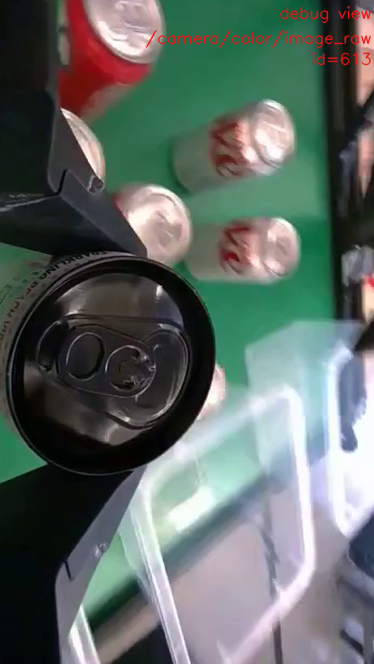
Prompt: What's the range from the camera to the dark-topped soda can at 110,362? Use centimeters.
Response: Depth: 8.5 centimetres.

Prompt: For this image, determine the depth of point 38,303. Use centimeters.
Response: The camera is 7.4 centimetres from point 38,303.

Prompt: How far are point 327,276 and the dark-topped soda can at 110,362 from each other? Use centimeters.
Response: The distance is about 59.8 centimetres.

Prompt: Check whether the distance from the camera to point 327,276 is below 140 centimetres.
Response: yep

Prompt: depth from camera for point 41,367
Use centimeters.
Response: 7.9 centimetres from the camera.

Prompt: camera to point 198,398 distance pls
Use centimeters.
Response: About 10.2 centimetres.

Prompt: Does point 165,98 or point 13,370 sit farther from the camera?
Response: Point 165,98.

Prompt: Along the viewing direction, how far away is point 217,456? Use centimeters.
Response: It's 49.5 centimetres away.

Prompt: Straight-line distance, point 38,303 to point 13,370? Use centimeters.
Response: The distance is about 1.5 centimetres.

